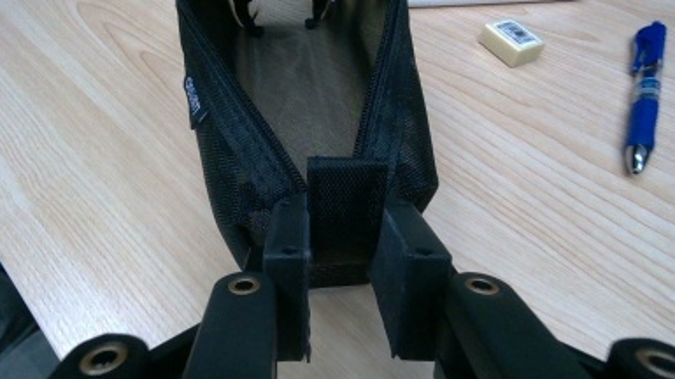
Check whether the width of the small eraser near <509, 39> is under 0.01 m. True or false?
false
